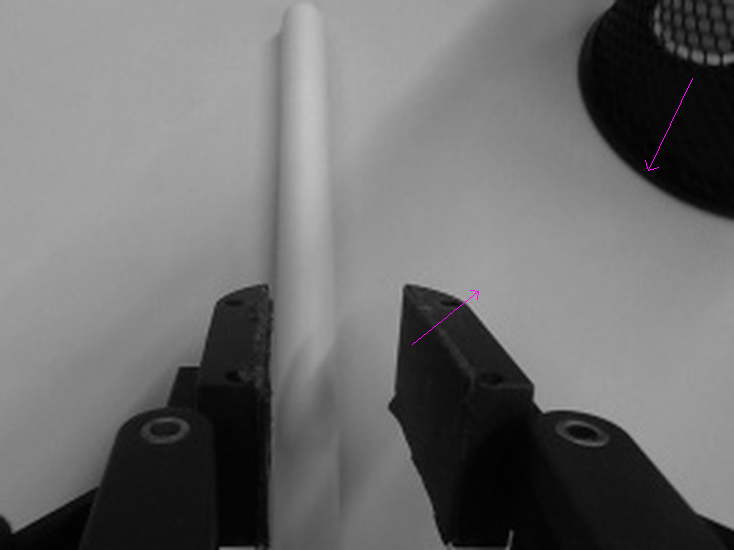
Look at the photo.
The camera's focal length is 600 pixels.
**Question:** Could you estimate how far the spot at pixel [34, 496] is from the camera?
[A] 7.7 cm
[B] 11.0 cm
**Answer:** B

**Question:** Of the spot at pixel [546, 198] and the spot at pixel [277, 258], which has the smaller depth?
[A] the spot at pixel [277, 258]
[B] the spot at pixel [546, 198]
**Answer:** A

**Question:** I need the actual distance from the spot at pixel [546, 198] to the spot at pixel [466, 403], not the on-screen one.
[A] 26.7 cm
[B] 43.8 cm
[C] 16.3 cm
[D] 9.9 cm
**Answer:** D

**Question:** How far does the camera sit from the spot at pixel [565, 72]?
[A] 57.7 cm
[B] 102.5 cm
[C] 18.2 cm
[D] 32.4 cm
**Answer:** C

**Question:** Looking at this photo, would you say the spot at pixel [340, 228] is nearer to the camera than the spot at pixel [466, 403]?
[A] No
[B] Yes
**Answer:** A

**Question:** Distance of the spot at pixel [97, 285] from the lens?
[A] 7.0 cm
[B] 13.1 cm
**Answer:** B

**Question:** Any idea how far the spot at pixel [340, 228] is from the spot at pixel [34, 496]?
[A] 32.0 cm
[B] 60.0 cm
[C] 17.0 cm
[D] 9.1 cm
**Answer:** D

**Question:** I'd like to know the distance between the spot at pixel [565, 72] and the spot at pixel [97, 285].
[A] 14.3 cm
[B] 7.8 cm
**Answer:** A

